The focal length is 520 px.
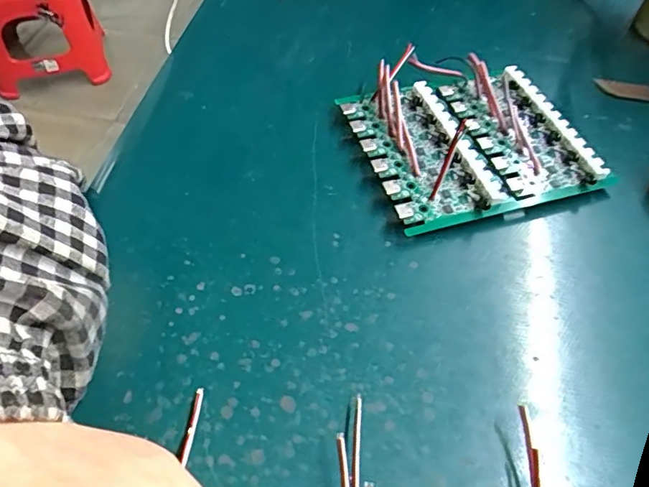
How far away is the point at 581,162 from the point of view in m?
0.275

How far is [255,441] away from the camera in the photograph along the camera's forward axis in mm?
199

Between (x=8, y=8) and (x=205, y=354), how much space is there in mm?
1405

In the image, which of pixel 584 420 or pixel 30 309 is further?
pixel 584 420

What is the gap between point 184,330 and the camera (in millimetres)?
223

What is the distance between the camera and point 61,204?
0.211m

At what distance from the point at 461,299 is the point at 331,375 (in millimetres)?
71

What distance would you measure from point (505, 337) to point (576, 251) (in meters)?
0.065

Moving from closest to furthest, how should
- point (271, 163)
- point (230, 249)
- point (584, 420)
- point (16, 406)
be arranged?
point (16, 406) → point (584, 420) → point (230, 249) → point (271, 163)

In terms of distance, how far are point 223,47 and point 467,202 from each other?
198mm

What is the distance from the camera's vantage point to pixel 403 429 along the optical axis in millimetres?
203

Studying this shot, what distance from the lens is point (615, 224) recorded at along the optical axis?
0.884ft

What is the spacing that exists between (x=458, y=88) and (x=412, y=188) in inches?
3.47

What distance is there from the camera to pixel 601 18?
0.382 meters

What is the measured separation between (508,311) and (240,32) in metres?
0.259

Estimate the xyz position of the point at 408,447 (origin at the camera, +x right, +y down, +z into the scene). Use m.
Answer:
(0.032, 0.078, 0.199)

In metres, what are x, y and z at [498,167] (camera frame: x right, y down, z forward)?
(0.092, -0.041, 0.276)

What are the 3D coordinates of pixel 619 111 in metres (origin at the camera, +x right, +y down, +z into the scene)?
(0.180, -0.080, 0.318)

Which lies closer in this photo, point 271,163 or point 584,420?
point 584,420

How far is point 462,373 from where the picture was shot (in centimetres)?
21.7

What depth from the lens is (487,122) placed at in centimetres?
29.6

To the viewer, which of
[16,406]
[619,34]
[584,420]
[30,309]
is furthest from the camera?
[619,34]

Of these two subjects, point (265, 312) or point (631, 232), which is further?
point (631, 232)
